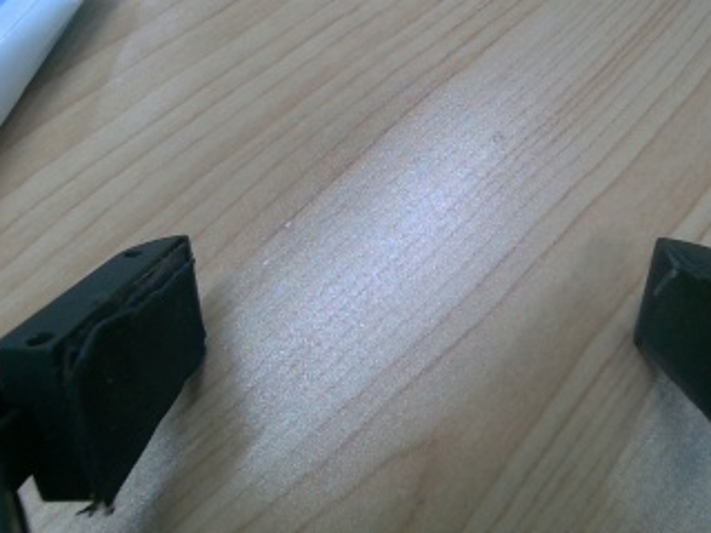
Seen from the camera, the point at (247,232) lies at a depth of 11.0 centimetres.
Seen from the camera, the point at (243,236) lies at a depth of 10.9 centimetres.
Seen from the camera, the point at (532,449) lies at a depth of 8.9 centimetres.
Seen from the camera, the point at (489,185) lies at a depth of 11.2 centimetres.
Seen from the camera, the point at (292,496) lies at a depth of 8.8 centimetres.
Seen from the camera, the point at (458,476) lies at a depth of 8.7 centimetres.
